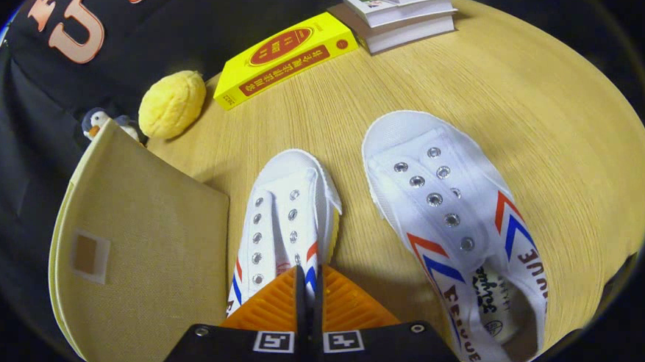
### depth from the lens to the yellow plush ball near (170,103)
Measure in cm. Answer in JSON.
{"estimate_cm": 37.4}

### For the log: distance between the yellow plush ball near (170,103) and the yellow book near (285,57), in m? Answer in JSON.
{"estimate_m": 0.244}

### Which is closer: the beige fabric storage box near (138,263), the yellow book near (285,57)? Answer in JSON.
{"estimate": "beige fabric storage box"}

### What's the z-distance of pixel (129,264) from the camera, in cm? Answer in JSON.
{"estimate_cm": 12.3}

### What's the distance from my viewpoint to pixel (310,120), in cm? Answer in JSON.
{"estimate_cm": 29.1}

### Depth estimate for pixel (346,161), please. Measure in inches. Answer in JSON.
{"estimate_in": 9.1}

